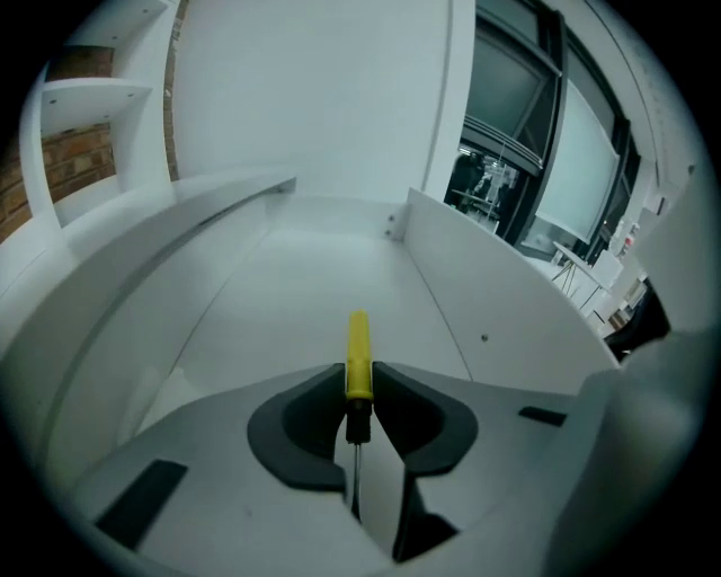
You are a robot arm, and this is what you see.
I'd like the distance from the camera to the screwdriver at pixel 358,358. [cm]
11.0 centimetres
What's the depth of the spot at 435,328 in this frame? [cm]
18.1 centimetres
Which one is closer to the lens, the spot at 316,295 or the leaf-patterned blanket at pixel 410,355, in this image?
leaf-patterned blanket not found
